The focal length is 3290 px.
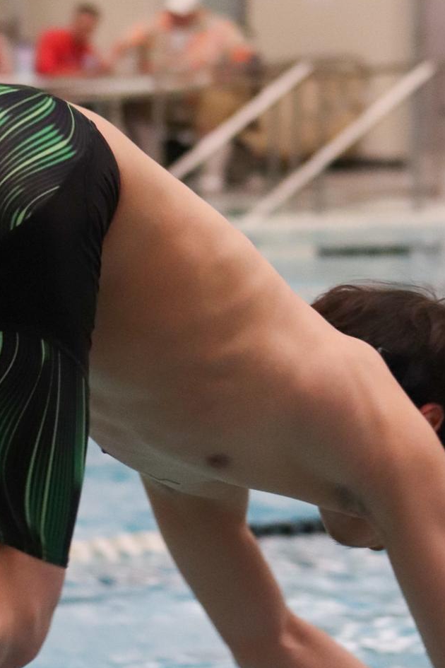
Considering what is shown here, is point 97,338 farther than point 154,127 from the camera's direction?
No

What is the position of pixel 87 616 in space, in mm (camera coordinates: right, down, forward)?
(-266, 559, 6524)

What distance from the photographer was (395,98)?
17.6 meters

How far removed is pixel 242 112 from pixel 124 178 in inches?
570

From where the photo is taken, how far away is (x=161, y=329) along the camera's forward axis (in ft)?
10.2

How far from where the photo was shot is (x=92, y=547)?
294 inches

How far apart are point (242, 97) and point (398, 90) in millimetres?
1196

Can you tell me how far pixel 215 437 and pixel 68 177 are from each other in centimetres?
38

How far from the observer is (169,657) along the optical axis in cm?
605

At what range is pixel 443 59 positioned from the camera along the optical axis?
26343 millimetres

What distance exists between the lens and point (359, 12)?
86.1ft

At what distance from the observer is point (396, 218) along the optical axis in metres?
17.2

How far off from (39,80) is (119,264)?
558 inches

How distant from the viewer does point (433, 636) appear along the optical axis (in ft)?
11.1

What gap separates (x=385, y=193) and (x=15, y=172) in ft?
58.7

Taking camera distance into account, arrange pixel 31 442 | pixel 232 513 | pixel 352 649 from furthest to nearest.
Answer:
pixel 352 649, pixel 232 513, pixel 31 442

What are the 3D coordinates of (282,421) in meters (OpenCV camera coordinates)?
(0.06, 0.08, 3.17)

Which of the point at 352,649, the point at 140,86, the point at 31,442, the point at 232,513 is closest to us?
the point at 31,442

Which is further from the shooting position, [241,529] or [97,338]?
[241,529]

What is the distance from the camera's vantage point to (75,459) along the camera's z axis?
2964 millimetres

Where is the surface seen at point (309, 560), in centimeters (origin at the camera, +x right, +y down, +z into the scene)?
(20, 51, 739)

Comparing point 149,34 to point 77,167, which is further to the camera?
point 149,34

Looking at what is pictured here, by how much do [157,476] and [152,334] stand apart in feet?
1.69
